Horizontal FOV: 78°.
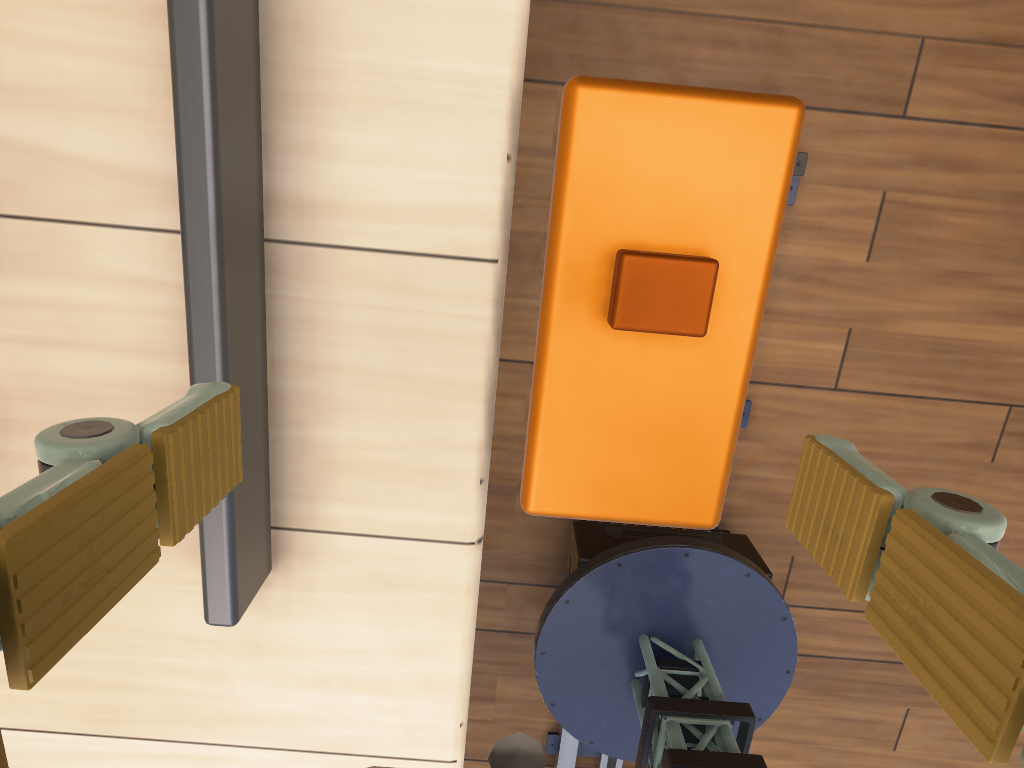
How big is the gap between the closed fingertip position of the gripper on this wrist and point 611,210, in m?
0.168

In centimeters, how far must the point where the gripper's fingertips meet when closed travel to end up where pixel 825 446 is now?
9.2

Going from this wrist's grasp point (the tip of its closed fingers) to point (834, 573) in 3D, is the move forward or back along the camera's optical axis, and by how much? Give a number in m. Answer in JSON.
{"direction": "back", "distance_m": 0.026}

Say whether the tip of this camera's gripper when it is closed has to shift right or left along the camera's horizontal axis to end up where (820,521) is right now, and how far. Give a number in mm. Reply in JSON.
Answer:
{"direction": "right", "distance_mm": 88}

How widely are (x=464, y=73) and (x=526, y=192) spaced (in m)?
0.894

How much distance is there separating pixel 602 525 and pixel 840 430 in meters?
0.539

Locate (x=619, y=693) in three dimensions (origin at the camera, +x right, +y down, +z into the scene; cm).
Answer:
(20.5, 59.0, 121.6)

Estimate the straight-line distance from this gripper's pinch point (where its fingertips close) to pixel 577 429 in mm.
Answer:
156

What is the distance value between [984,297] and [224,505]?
1432 mm

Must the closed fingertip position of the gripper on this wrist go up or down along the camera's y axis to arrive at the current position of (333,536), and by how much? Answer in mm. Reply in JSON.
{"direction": "down", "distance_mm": 74}

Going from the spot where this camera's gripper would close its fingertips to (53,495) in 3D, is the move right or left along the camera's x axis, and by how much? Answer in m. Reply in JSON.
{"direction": "left", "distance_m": 0.092}

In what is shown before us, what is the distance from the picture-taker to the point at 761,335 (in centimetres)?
127.5

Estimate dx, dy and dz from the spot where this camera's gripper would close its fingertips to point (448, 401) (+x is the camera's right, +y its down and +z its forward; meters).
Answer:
(-0.041, -0.012, 0.176)

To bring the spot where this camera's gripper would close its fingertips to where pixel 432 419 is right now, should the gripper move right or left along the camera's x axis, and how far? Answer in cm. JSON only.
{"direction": "left", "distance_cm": 5.1}

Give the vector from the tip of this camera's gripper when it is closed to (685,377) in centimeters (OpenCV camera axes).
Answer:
(9.2, -2.6, 14.3)

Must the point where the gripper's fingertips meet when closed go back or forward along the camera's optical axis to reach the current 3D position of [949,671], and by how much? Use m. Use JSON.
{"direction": "back", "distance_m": 0.071}

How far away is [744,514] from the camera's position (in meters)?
1.392

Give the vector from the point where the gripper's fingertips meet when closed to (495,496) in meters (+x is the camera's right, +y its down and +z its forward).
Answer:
(-0.039, 0.221, 1.179)

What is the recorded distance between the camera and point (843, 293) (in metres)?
1.249

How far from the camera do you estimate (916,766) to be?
5.238 feet
